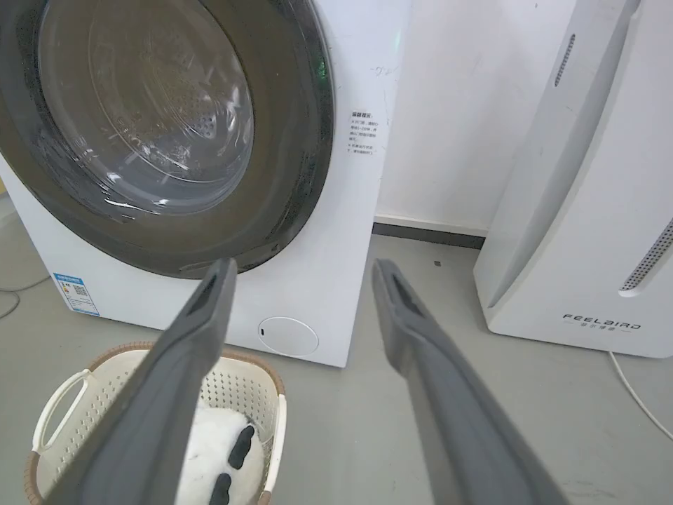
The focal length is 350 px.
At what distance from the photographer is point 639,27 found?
1.398 ft

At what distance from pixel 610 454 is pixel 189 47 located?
886 mm

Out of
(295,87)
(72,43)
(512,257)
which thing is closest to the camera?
(295,87)

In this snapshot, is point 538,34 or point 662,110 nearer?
point 662,110

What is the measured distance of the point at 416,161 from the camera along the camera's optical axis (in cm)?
91.6

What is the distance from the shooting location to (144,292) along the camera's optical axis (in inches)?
23.95

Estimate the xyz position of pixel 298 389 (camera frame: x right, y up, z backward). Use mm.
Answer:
(-71, -258, -646)

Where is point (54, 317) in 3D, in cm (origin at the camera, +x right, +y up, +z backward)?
(-64.1, -14.9, -71.0)

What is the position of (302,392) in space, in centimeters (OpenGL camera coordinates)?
(-6.4, -26.1, -64.2)

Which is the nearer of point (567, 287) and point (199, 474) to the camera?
point (199, 474)

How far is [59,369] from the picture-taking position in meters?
0.61

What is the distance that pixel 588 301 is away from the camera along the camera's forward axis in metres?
0.68

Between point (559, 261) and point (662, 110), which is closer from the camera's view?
point (662, 110)

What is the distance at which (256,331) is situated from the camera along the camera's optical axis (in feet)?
2.06

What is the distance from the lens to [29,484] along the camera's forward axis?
0.34 meters

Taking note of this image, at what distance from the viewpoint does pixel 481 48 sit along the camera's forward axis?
2.463ft

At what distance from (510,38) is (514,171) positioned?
0.900 ft

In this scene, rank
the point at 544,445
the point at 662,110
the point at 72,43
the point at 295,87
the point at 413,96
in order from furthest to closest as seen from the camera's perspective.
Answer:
the point at 413,96 > the point at 544,445 > the point at 662,110 > the point at 72,43 > the point at 295,87

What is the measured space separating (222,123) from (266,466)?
443mm

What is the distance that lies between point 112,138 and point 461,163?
77.8cm

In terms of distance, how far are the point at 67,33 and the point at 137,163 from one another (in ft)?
0.60

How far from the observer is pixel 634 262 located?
61.2 cm

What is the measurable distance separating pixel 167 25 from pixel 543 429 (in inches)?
33.08
